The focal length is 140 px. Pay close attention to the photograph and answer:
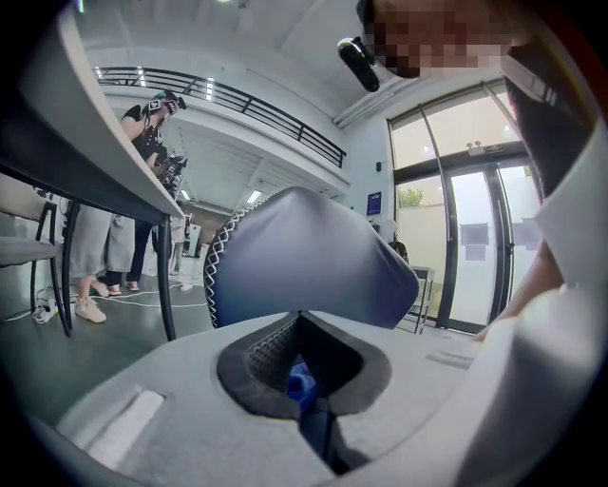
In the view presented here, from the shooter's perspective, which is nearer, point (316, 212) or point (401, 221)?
point (316, 212)

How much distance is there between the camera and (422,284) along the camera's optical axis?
78.70 inches

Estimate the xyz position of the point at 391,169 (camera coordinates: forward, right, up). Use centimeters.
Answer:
(258.7, 192.1, 153.1)

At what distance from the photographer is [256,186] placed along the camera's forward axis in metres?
4.296

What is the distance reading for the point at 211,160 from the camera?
302.7 cm

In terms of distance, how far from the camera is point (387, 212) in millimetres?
2390

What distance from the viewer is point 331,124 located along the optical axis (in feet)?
11.685

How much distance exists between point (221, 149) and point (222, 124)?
3.212 feet

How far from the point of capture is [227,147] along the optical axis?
102.21 inches

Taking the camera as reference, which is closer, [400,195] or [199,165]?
[400,195]

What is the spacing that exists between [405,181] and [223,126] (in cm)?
354.4

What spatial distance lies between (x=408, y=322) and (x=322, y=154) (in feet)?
13.058

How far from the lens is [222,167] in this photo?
335.8cm

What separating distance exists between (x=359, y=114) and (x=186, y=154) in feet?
15.642

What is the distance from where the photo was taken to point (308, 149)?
263.0 centimetres

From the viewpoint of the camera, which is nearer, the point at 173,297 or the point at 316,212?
the point at 316,212

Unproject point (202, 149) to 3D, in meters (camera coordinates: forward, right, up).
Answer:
(2.636, -2.323, 2.153)

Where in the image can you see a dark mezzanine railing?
(248, 110)
